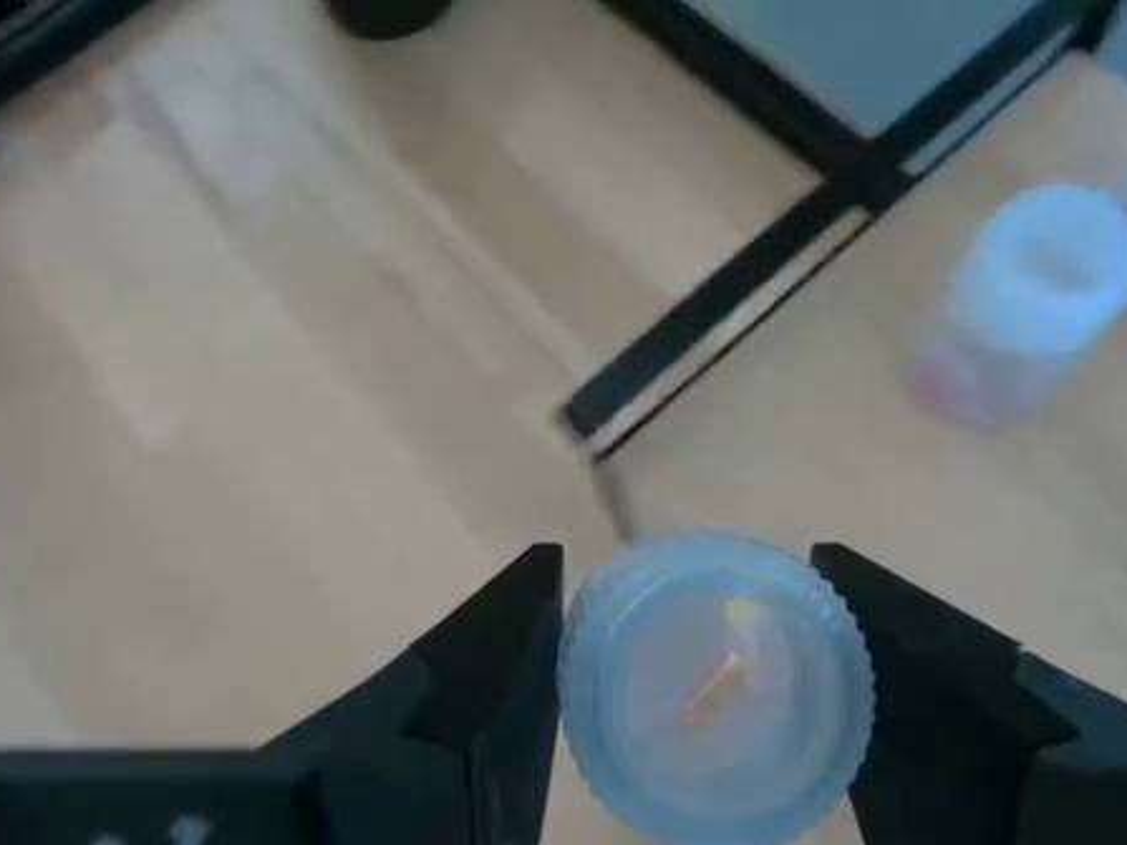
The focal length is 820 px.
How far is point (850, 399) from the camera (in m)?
0.219
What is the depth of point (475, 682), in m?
0.069
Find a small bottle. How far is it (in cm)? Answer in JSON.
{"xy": [1047, 281], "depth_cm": 16.2}
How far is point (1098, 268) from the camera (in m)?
0.160
